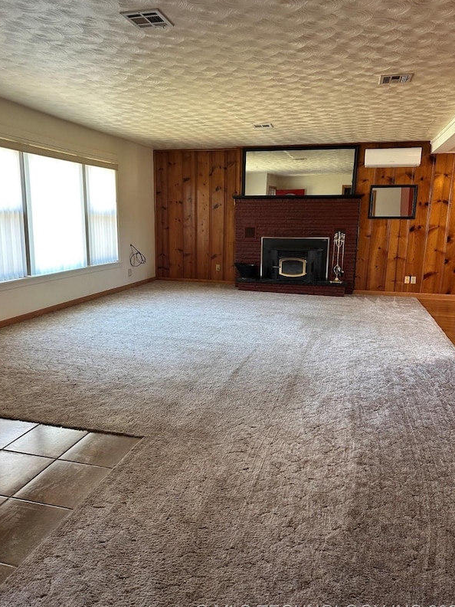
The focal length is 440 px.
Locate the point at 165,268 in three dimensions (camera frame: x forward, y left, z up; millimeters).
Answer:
(8080, 1139, 643)

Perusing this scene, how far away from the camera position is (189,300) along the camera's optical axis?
6.13m

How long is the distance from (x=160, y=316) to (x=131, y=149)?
3227 mm

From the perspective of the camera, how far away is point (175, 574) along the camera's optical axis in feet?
4.80

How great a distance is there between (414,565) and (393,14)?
2771 mm

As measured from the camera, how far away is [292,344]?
159 inches

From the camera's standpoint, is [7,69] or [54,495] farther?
[7,69]

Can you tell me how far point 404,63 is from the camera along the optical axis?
329 centimetres

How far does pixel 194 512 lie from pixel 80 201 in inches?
194

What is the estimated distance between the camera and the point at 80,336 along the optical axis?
4.26 m

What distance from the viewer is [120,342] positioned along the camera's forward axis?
4.05 metres

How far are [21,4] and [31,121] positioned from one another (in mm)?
2561

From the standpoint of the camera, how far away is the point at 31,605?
135 cm

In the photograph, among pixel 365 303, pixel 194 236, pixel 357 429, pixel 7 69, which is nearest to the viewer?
pixel 357 429

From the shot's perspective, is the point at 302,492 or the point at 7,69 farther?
the point at 7,69

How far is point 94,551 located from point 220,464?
0.71 m

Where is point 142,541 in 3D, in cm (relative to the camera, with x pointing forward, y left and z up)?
(161, 32, -88)

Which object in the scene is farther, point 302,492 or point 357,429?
point 357,429

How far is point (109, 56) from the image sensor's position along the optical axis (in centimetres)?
325

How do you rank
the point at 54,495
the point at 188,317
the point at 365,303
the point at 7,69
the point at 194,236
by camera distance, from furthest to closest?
the point at 194,236, the point at 365,303, the point at 188,317, the point at 7,69, the point at 54,495

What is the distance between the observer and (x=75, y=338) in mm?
4179

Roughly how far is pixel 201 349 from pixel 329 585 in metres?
2.57

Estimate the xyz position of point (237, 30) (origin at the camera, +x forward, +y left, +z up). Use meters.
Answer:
(2.74, -0.06, 1.71)
